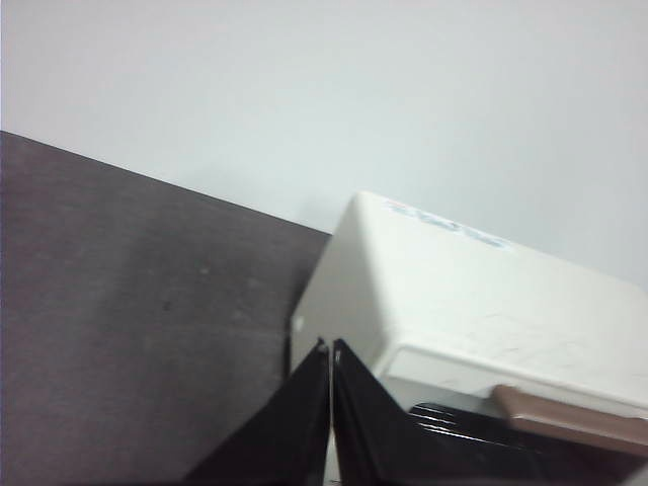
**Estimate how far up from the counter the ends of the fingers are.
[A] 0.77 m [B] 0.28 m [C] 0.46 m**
[B] 0.28 m

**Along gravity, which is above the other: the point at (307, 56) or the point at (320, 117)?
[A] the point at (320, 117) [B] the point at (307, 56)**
[B] the point at (307, 56)

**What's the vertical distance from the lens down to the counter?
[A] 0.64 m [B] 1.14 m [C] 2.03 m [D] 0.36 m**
[D] 0.36 m

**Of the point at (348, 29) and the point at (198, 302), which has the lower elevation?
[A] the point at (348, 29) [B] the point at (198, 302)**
[B] the point at (198, 302)

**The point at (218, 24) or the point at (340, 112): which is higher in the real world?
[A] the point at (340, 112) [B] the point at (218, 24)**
[B] the point at (218, 24)

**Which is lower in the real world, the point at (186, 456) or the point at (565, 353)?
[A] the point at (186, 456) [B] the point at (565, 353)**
[A] the point at (186, 456)

